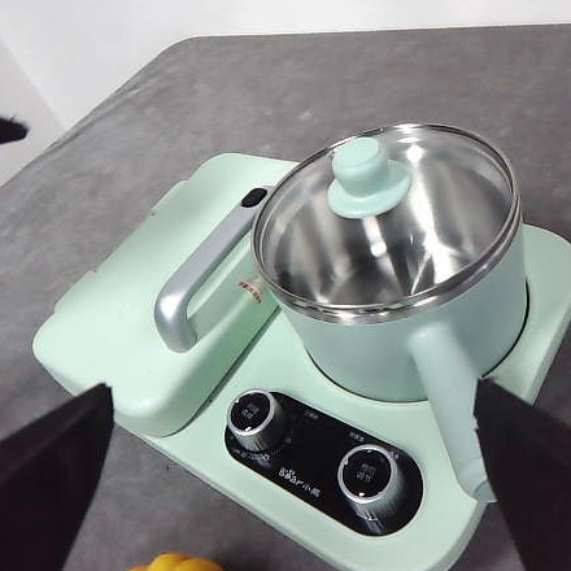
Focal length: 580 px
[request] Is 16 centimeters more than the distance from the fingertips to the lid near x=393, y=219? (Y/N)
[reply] N
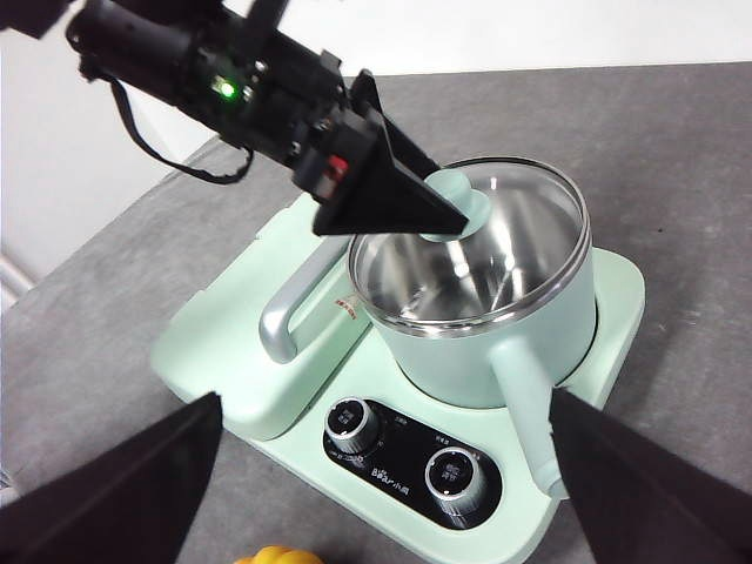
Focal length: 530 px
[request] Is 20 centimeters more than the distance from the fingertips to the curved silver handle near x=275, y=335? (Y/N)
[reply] N
